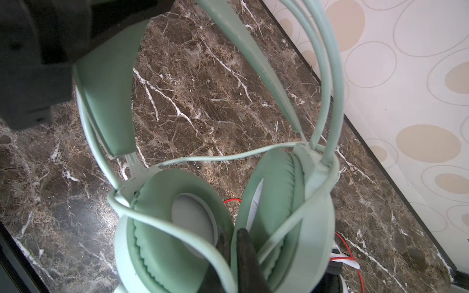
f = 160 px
The straight-line distance between the gripper tips and the white-and-black headphones @ (340, 255) is 30 cm.
